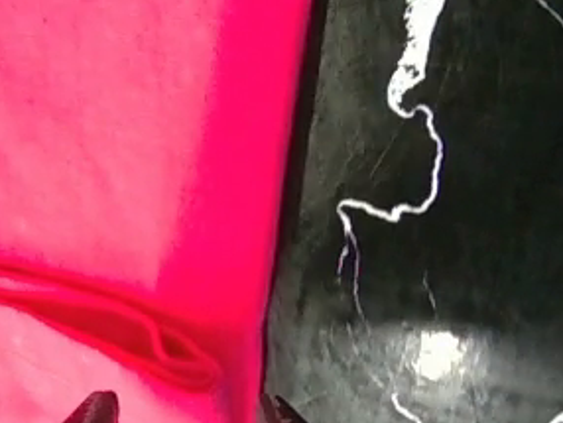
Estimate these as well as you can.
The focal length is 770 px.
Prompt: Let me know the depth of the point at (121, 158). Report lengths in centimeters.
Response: 15.6 cm

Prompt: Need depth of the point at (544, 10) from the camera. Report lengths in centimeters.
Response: 12.8 cm

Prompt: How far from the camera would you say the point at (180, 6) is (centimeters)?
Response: 14.2 cm

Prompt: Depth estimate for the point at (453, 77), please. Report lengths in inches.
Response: 5.3 in

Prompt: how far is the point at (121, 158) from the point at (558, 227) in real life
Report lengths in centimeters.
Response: 8.3 cm

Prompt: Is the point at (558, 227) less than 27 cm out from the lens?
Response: Yes

